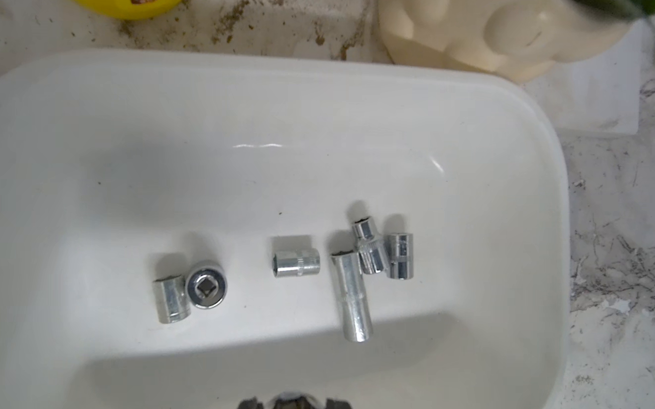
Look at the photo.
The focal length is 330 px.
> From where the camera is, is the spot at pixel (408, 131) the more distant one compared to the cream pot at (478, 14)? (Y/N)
Y.
